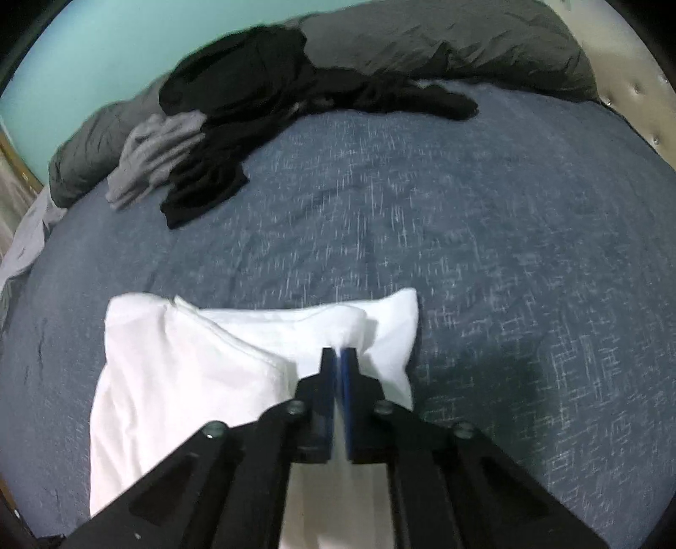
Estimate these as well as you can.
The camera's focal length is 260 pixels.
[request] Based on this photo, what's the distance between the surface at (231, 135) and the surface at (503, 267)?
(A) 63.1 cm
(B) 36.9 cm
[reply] B
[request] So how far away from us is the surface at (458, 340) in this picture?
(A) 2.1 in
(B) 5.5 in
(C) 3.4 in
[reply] B
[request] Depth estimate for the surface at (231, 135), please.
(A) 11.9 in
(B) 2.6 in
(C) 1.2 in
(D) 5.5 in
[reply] A
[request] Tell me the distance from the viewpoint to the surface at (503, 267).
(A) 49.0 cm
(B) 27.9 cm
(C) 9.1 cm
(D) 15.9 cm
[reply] D
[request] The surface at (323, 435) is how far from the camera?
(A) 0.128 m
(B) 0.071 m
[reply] B
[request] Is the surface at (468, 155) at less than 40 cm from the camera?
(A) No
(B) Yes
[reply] B
